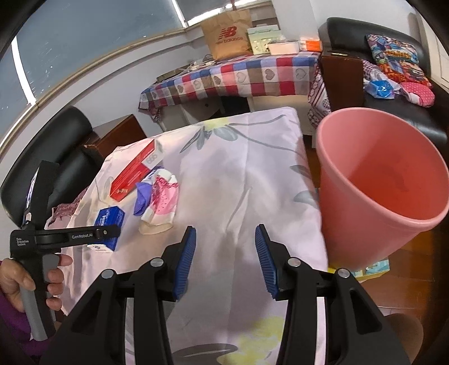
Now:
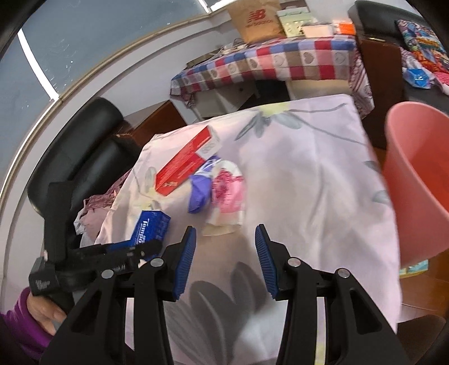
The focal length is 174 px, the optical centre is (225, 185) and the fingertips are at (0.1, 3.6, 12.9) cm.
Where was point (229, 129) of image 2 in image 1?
[177, 142]
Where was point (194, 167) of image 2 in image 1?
[141, 175]
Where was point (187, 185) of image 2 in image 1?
[135, 191]
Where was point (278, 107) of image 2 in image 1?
[220, 122]
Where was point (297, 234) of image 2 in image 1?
[217, 232]
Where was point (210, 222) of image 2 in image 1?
[147, 222]
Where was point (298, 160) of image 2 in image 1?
[228, 168]
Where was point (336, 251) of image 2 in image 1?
[251, 247]
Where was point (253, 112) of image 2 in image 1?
[198, 126]
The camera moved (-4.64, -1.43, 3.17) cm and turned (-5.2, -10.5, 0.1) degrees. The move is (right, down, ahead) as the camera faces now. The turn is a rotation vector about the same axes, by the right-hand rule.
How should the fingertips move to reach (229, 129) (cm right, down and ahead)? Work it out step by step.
Same point in image 1: (177, 142)
Lens distortion: too large to triangulate
Estimated depth ≈ 32.3 cm
Right of the camera ≈ 0.9 cm
Down from the camera ≈ -10.8 cm
From the fingertips = (right, down, depth) - fingertips = (0.9, -10.8, 32.3) - (0.1, 3.6, 12.9) = (0.8, -14.4, 19.4) cm
Between the fingers? no
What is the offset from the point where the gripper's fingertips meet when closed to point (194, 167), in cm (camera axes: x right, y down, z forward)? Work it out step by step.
Same point in image 1: (141, 175)
Lens distortion: too large to triangulate
Estimated depth ≈ 26.8 cm
Right of the camera = (x - centre x) · depth / focal length = (194 - 225) · 26.8 / 174 = -4.8 cm
Down from the camera = (y - centre y) · depth / focal length = (167 - 185) · 26.8 / 174 = -2.8 cm
From the fingertips = (right, down, depth) - fingertips = (-4.8, -2.8, 26.8) - (0.1, 3.6, 12.9) = (-4.9, -6.4, 13.9) cm
Between the fingers? no
